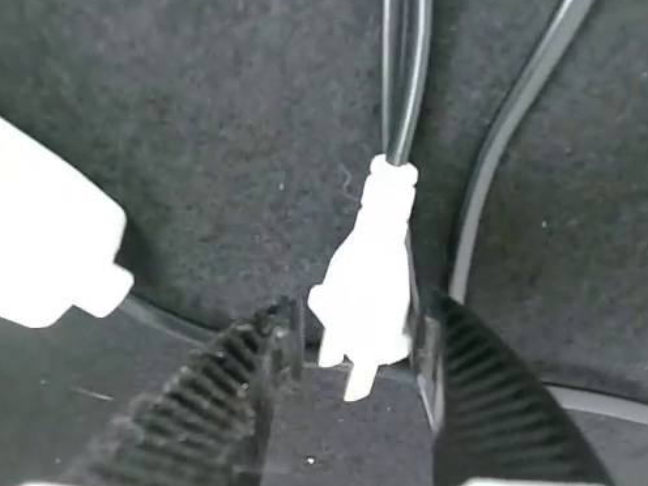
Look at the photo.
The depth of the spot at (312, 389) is 0.152 m.
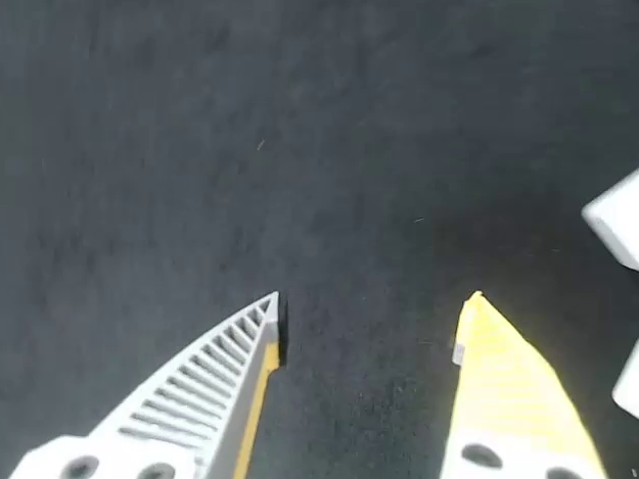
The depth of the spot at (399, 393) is 0.201 m.
